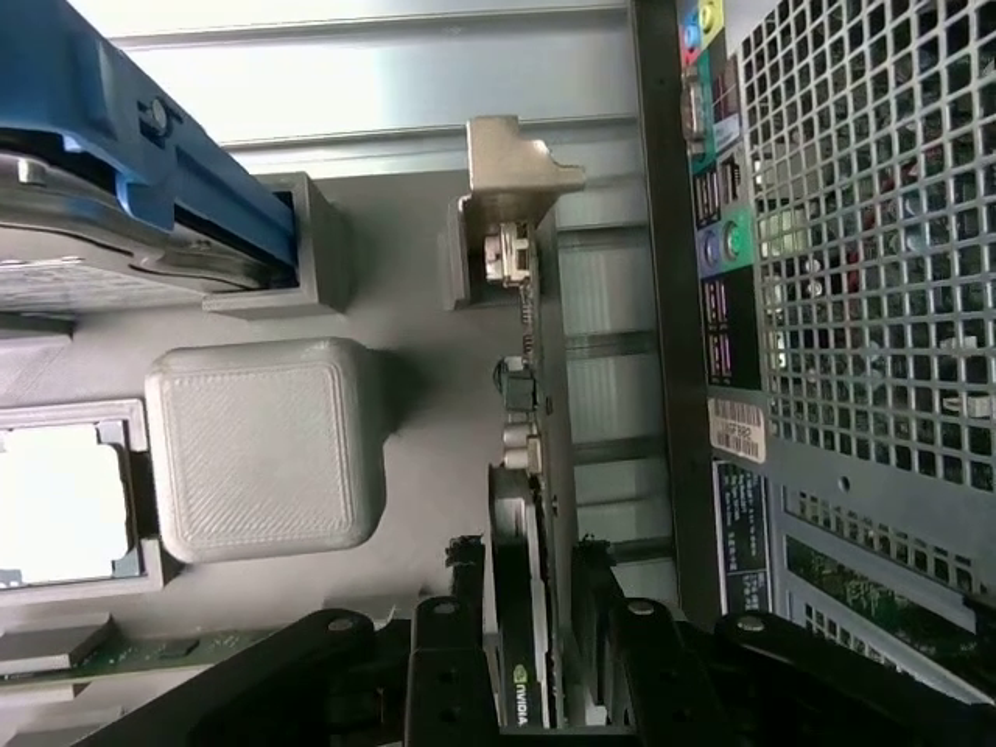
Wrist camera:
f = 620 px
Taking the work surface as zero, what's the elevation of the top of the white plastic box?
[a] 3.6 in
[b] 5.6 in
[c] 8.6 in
b
